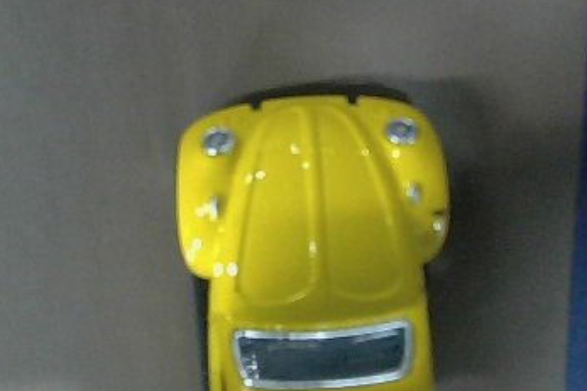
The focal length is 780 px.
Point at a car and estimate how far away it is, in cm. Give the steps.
Position in the image: (312, 207)
Edge pixels: (207, 331), (428, 331)
Apparent size = 428 - 207 = 221 px
Actual size: about 3.7 cm
Depth = focal length * actual size / apparent size = 780 * 3.7 / 221 = 13.1 cm
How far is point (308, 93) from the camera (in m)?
0.150
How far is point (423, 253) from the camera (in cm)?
13.5
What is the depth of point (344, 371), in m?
0.129
